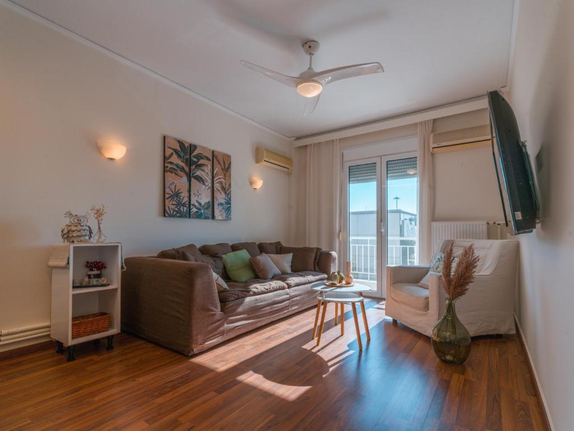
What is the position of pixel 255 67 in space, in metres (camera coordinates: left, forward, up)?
(0.28, 2.68, 1.29)

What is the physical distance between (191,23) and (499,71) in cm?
334

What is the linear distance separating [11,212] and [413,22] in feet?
12.3

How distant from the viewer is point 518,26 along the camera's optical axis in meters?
2.58

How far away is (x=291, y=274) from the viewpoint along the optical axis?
4113 millimetres

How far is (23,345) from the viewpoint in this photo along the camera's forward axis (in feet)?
8.25

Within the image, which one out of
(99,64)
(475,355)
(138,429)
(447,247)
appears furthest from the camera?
(447,247)

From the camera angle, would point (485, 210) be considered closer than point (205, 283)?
No

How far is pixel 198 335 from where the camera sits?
8.27ft

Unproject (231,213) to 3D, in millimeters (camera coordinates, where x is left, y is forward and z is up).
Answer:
(828, 4539, 29)

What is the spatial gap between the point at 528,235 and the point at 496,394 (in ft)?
4.15

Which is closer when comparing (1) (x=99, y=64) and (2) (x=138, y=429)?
(2) (x=138, y=429)

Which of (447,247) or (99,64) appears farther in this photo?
(447,247)

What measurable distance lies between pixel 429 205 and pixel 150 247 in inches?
148

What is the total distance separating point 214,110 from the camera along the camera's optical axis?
436 cm

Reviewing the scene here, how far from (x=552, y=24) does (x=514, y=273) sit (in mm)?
2352

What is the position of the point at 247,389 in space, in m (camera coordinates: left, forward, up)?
(0.25, 1.97, -1.12)

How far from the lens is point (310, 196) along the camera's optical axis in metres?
5.62

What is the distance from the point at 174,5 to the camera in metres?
2.49

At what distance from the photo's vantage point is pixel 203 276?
2582 mm

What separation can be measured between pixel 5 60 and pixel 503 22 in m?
4.20

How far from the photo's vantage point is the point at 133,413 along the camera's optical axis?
1702 mm

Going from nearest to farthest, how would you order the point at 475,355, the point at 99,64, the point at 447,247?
1. the point at 475,355
2. the point at 99,64
3. the point at 447,247
